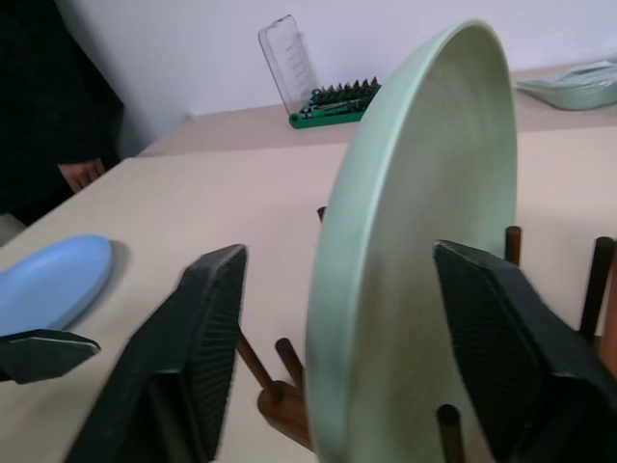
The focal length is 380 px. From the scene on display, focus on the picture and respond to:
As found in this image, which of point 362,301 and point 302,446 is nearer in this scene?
point 362,301

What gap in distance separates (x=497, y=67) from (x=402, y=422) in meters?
0.148

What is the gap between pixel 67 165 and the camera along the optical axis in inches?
31.77

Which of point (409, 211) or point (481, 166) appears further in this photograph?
point (481, 166)

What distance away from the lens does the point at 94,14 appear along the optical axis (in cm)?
81.7

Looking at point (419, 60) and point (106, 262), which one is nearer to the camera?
point (419, 60)

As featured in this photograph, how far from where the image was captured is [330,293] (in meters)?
0.085

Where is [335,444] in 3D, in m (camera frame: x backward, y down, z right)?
(-0.089, 0.050, 0.007)

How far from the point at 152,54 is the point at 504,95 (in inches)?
32.89

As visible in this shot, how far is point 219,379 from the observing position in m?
0.073

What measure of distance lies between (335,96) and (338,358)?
2.028 feet

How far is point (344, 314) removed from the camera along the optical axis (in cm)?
8.1

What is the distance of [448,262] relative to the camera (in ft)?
0.306

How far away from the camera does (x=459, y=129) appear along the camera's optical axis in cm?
16.5

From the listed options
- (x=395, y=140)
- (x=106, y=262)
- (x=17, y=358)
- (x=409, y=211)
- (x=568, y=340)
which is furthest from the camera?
(x=106, y=262)

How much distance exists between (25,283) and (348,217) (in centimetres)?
51.1

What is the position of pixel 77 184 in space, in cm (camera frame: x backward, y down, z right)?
(-83.0, -10.3, -49.8)

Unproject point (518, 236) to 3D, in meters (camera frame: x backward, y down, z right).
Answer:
(-0.200, 0.003, 0.113)

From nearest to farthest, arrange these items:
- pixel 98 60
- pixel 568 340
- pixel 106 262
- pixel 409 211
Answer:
pixel 568 340, pixel 409 211, pixel 106 262, pixel 98 60

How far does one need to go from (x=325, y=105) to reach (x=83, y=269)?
43.5 centimetres

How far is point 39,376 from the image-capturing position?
0.193 m

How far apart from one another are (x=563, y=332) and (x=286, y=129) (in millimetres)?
618

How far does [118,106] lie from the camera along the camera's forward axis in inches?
37.57
